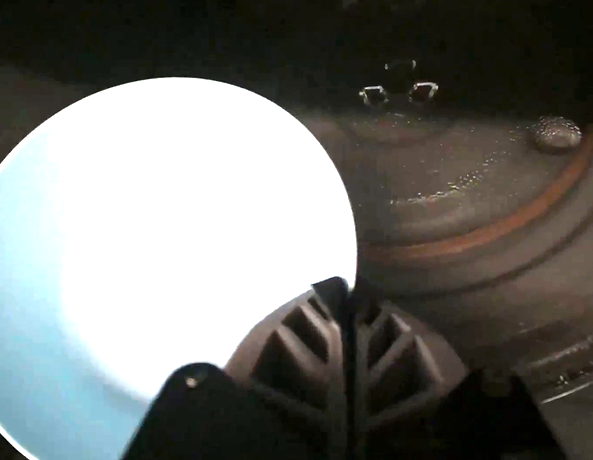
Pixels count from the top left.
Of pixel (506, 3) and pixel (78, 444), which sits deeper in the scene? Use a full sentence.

Of pixel (506, 3) and pixel (78, 444), the one with the larger depth is pixel (506, 3).

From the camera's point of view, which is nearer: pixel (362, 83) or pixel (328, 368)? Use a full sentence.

Of pixel (362, 83) and pixel (328, 368), nearest the camera position is pixel (328, 368).

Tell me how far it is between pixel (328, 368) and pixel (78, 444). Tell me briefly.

Straight-line distance, pixel (328, 368) to pixel (78, 444): 9.3 cm.

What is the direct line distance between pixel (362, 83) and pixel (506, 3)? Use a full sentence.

As the crow flies, pixel (362, 83) to pixel (506, 3) is 10.7 cm.

